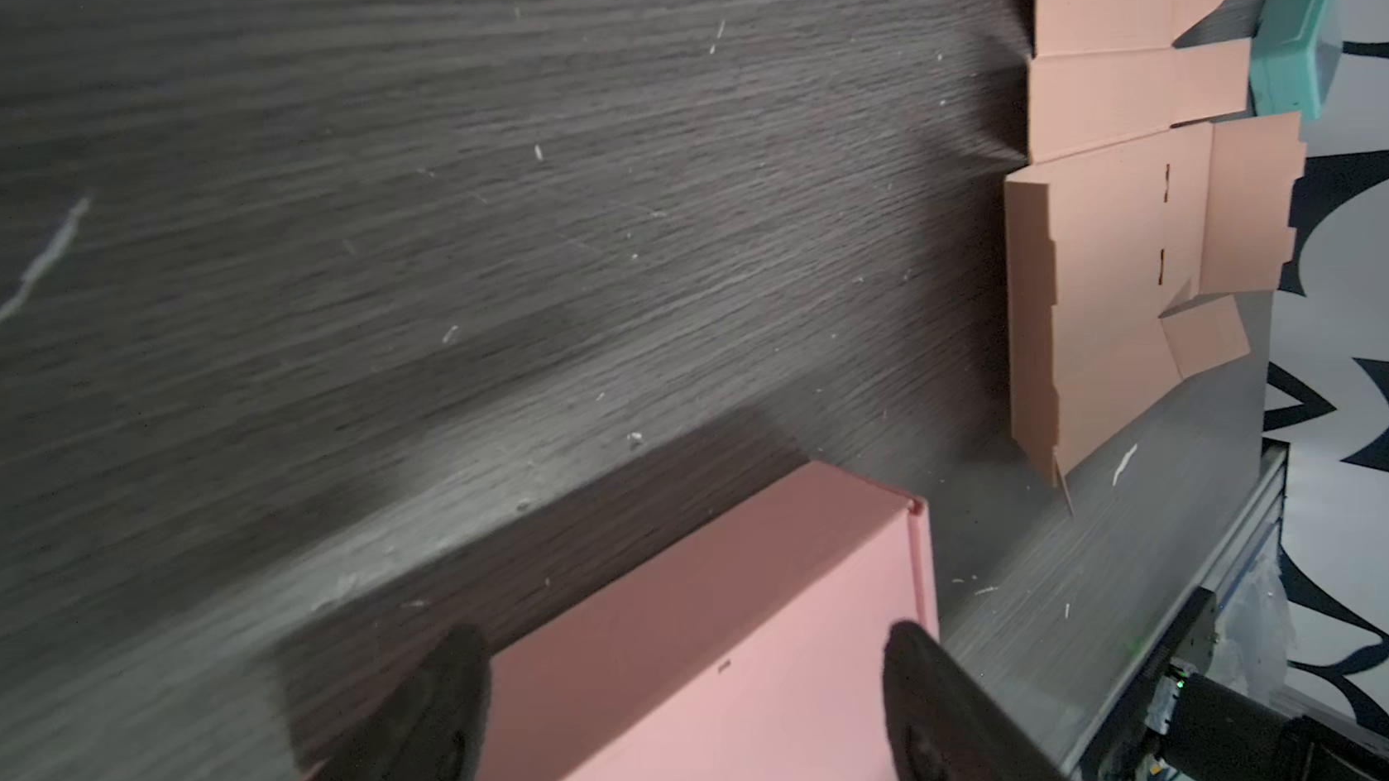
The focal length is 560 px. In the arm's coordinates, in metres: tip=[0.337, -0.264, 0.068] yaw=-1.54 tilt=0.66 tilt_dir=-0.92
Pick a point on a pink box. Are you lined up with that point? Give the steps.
Pink box: at (685, 731)
Going straight down, the gripper lands at: (558, 538)
Error right in the image ≈ 0.011 m
Error up in the image ≈ -0.027 m
Image right, in the arm's axes = (cos(yaw), sin(yaw)) = (cos(-1.54), sin(-1.54)) = (0.031, -1.000)
Image up, in the arm's axes = (-sin(yaw), cos(yaw)) = (1.000, 0.031)
Move = error right × image right + error up × image up = 0.011 × (0.031, -1.000) + (-0.027) × (1.000, 0.031) = (-0.027, -0.012) m
New position = tip + move = (0.337, -0.264) + (-0.027, -0.012) = (0.310, -0.276) m
Length of the move = √((-0.027)² + (-0.012)²) = 0.030 m
Lined up (within 0.02 m)? 0.030 ≥ 0.02, so no
